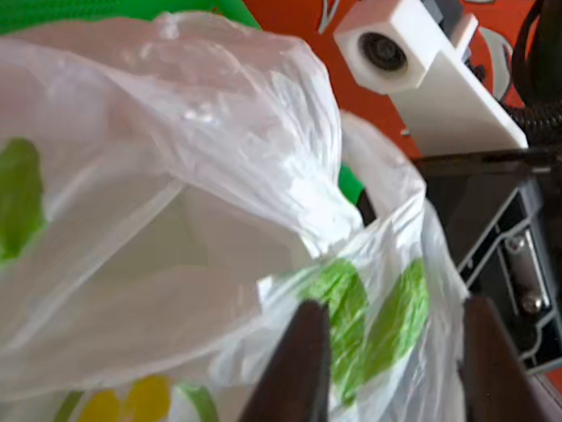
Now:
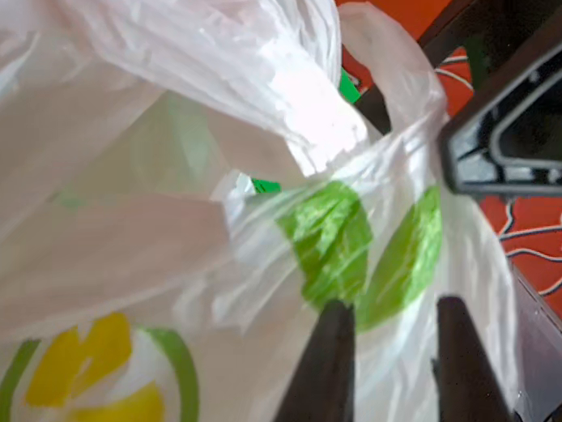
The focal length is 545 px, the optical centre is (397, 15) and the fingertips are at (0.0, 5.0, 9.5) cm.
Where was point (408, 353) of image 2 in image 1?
[398, 400]
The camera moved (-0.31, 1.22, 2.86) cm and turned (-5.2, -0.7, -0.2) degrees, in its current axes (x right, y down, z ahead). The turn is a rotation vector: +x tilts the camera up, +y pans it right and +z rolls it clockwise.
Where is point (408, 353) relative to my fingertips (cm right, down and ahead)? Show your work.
In image 1: (398, 400)
Lens distortion: small, but non-square pixels can throw off triangulation
Estimated depth ~ 13.9 cm
Right of the camera ~ 0.3 cm
Down from the camera ~ 8.1 cm
Offset = (right, down, depth) - fingertips = (0.3, 8.1, 13.9) - (0.0, 5.0, 9.5) = (0.3, 3.1, 4.4) cm
Would the fingertips close on that exact spot? no
